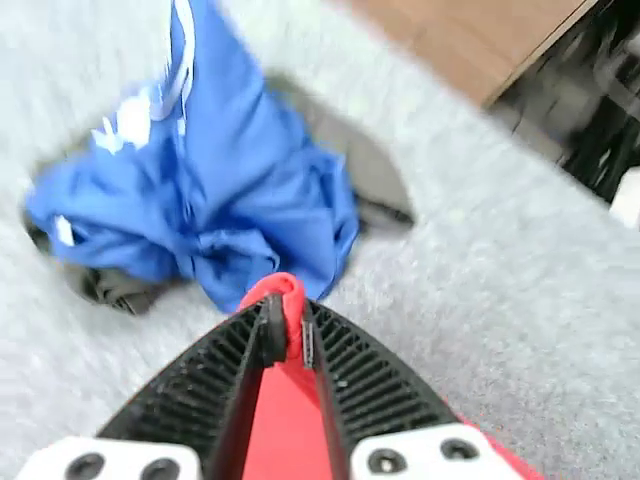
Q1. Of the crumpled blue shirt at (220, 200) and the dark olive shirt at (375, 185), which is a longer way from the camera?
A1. Farther: the dark olive shirt

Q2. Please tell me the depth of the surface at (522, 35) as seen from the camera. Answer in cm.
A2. It's roughly 76 cm from the lens.

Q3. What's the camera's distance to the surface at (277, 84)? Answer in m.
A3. Close to 0.39 m.

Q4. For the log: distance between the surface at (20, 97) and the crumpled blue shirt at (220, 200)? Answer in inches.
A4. Straight line: 8 in.

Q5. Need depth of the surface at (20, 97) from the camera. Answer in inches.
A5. About 14 in.

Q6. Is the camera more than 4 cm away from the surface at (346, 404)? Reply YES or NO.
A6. YES

